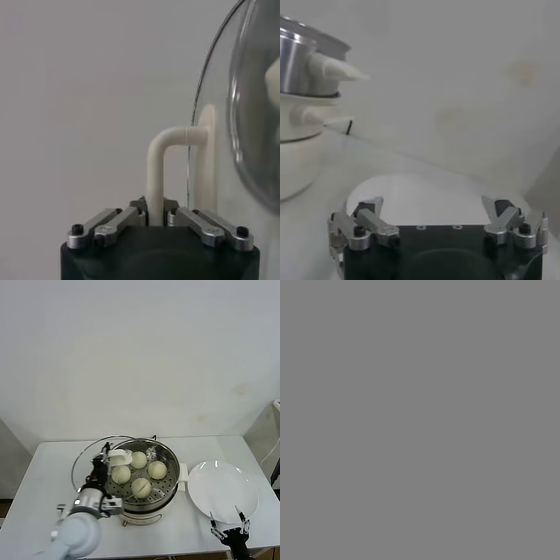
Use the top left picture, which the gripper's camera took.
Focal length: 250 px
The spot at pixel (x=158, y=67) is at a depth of 0.552 metres.
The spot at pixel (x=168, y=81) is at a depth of 0.553 metres.
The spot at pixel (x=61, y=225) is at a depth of 0.520 metres.
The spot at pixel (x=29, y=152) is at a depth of 0.515 metres.
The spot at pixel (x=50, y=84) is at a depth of 0.525 metres.
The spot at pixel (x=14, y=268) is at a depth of 0.509 metres.
